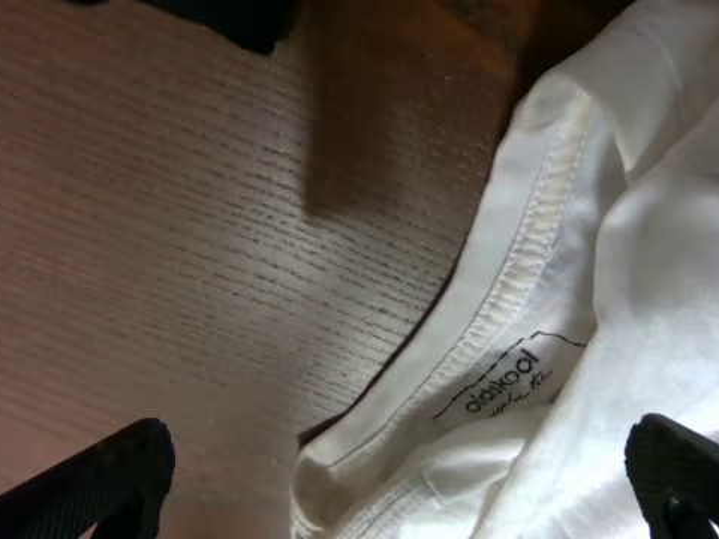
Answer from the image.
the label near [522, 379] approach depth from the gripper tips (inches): 2
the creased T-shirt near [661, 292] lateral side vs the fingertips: right
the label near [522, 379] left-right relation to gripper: right
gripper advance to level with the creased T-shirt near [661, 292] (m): 0.03
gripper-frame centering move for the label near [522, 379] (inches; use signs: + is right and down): 2, 1
